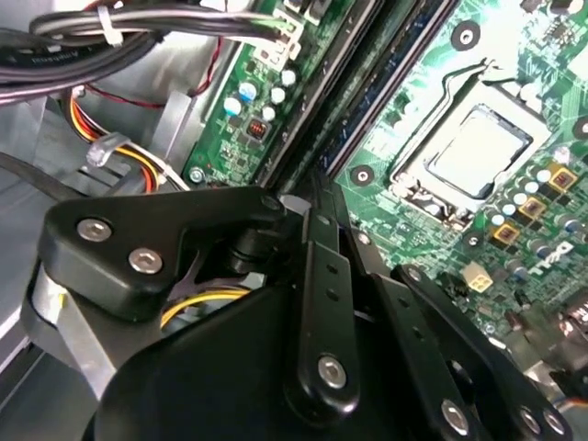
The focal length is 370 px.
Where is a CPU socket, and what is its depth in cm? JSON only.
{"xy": [480, 133], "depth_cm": 16.7}
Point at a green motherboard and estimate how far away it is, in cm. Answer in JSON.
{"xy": [464, 179], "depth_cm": 17.8}
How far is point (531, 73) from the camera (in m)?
0.157
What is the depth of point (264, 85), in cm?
15.9
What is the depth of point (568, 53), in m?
0.153
